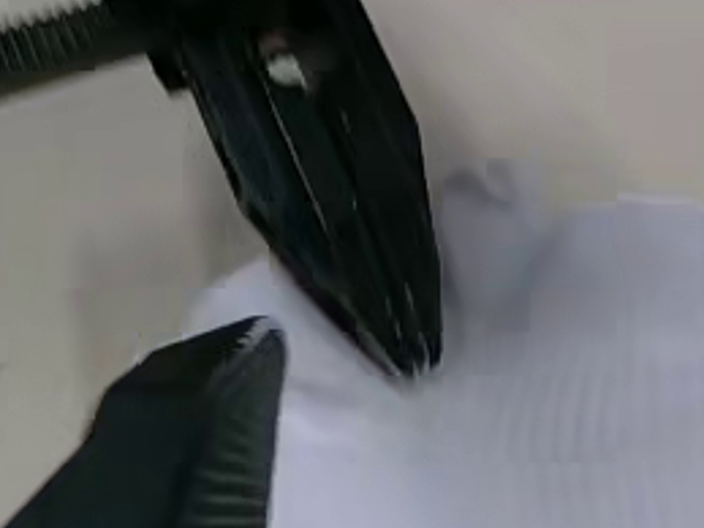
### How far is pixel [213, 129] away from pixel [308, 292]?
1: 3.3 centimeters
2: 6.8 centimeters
1

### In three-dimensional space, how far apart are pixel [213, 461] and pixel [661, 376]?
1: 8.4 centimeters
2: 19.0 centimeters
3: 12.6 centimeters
3

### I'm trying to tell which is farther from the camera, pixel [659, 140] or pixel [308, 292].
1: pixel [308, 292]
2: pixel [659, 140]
2

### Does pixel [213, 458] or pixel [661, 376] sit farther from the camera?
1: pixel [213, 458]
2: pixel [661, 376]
2

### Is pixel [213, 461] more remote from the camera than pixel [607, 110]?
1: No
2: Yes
1

